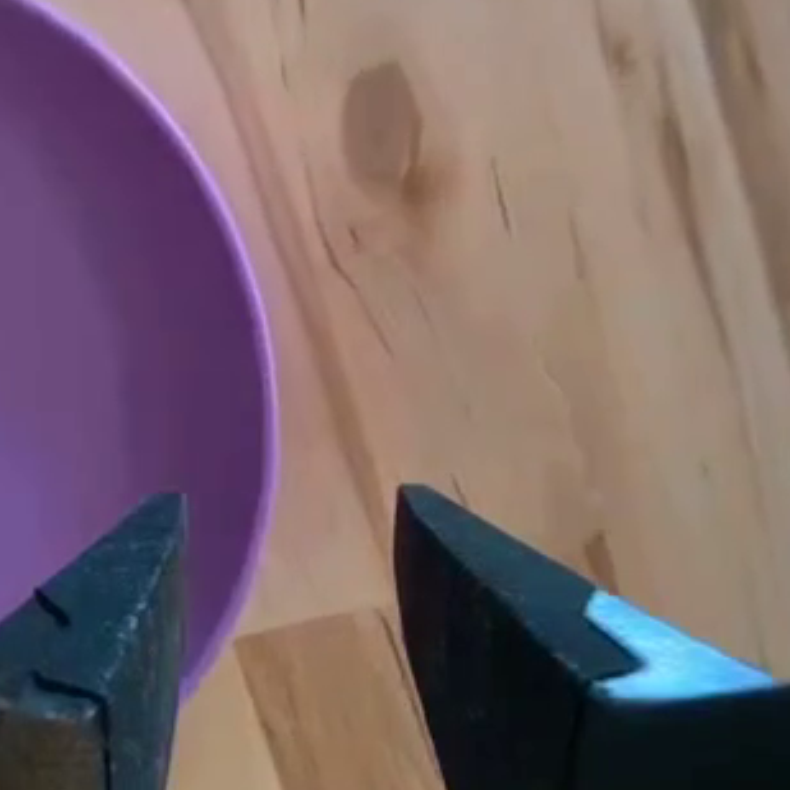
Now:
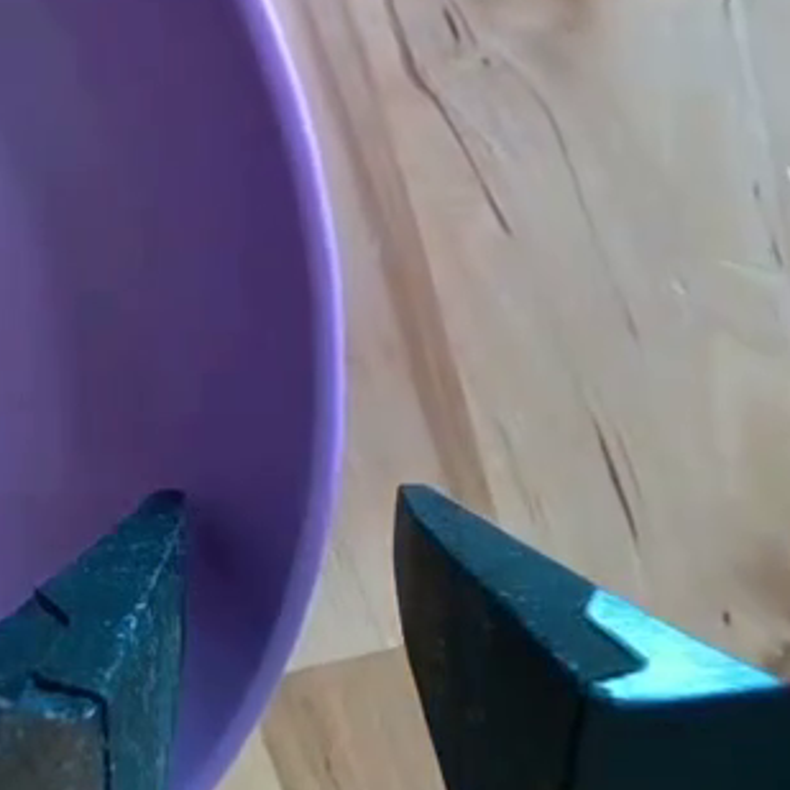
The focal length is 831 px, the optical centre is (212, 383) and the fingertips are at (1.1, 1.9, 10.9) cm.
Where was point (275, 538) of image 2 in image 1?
[237, 525]
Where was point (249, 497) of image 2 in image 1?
[219, 496]
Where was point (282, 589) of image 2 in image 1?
[242, 562]
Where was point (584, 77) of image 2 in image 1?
[434, 274]
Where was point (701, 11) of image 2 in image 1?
[497, 240]
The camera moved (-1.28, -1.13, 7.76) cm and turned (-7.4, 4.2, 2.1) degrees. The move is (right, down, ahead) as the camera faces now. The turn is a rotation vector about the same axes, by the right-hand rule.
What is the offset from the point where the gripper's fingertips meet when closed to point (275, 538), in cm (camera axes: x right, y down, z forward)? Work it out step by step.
In image 1: (237, 525)
Lens distortion: small
Corrected for the turn = (237, 525) rotated by (7.4, -4.2, -2.1) degrees = (179, 416)
Parallax in y = 416 - 538 = -122 px
Pixels from centre = 416 - 383 = 33 px
Depth = (focal length * move down - pixels from centre * move ahead) / parallax = (831 * (-1.13) - 33 * 7.76) / (-122) = (-939.03 - 256.08) / (-122) = -1195.11 / (-122) = 9.8 cm
Right of the camera = (x - centre x) * depth / focal length = (275 - 212) * 9.8 / 831 = 0.7 cm
Down from the camera = (y - centre y) * depth / focal length = (538 - 383) * 9.8 / 831 = 1.8 cm
Offset = (right, down, depth) - fingertips = (0.7, 1.8, 9.8) - (1.1, 1.9, 10.9) = (-0.4, -0.1, -1.1) cm
Is that point where the fingertips would close? yes
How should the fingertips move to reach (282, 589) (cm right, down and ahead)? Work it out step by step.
In image 1: (242, 562)
Lens distortion: small
Corrected for the turn = (242, 562) rotated by (7.4, -4.2, -2.1) degrees = (185, 452)
Parallax in y = 452 - 589 = -137 px
Pixels from centre = 452 - 383 = 69 px
Depth = (focal length * move down - pixels from centre * move ahead) / parallax = (831 * (-1.13) - 69 * 7.76) / (-137) = (-939.03 - 535.44) / (-137) = -1474.47 / (-137) = 10.8 cm
Right of the camera = (x - centre x) * depth / focal length = (282 - 212) * 10.8 / 831 = 0.9 cm
Down from the camera = (y - centre y) * depth / focal length = (589 - 383) * 10.8 / 831 = 2.7 cm
Offset = (right, down, depth) - fingertips = (0.9, 2.7, 10.8) - (1.1, 1.9, 10.9) = (-0.2, 0.8, -0.1) cm
Is that point where the fingertips would close? yes
